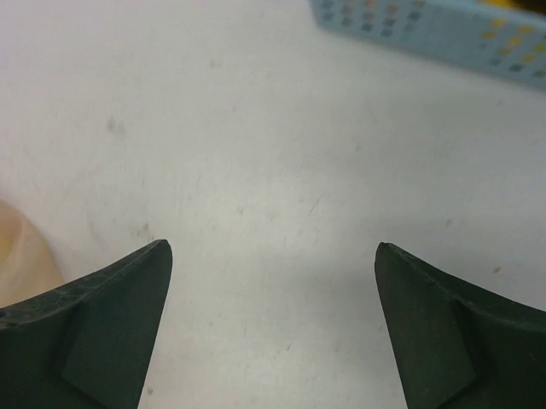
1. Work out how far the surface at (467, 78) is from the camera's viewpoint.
Approximately 26.6 cm.
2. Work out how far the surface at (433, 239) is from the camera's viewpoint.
Approximately 26.4 cm.
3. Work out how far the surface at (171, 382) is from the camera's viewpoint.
Approximately 29.4 cm.
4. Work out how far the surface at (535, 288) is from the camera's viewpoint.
Approximately 24.9 cm.
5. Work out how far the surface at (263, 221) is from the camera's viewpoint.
Approximately 28.9 cm.
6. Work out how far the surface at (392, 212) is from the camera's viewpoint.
Approximately 27.0 cm.
